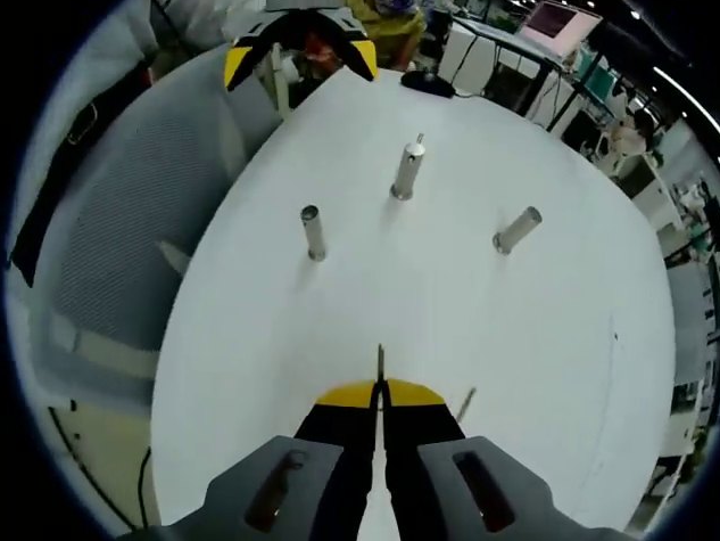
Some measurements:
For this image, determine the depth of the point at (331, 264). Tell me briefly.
Relative to the camera, the point at (331, 264) sits at a depth of 0.217 m.
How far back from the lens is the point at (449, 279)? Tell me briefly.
The distance from the camera to the point at (449, 279) is 0.219 m.
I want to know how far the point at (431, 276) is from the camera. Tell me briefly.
The distance between the lens and the point at (431, 276) is 0.219 m.
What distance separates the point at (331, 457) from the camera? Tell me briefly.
The point at (331, 457) sits 0.048 m from the camera.
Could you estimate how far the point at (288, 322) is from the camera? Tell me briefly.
From the lens, the point at (288, 322) is about 0.195 m away.
